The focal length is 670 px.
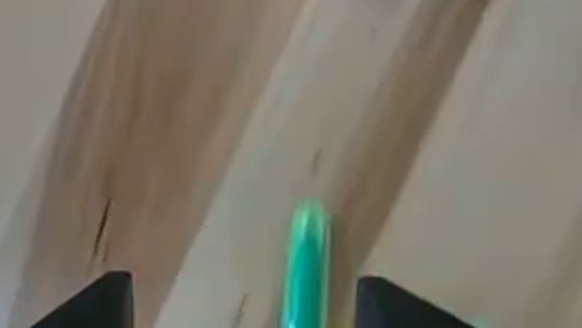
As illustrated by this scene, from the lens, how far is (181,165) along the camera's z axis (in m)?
0.164

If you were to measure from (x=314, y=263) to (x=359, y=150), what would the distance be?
0.031 meters

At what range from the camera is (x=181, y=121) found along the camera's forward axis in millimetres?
163

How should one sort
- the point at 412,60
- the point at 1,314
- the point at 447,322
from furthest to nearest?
the point at 412,60
the point at 1,314
the point at 447,322

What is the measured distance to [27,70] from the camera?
15.3 centimetres

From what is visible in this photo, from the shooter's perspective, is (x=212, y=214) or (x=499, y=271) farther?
(x=499, y=271)

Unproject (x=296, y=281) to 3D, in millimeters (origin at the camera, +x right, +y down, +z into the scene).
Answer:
(1, 30, 169)

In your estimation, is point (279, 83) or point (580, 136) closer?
point (279, 83)

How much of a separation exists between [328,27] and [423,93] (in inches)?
1.17

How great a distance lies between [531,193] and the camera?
7.36 inches

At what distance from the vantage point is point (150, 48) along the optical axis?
0.160 metres

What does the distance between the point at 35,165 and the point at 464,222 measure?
11.2 cm

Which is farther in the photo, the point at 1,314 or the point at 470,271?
the point at 470,271

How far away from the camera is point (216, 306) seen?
0.169 metres

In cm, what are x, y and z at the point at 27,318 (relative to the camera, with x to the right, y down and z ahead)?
(-6.6, 3.9, 15.7)

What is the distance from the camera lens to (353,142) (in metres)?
0.174

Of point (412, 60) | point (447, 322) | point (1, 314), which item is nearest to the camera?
point (447, 322)

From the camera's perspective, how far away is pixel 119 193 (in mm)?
160

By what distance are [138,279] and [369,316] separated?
0.262 ft

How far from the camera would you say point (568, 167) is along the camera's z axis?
18.9 centimetres

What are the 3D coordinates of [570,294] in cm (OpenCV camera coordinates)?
(7.6, 3.6, 19.2)

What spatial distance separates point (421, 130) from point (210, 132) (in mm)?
55

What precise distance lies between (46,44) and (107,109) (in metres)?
0.021
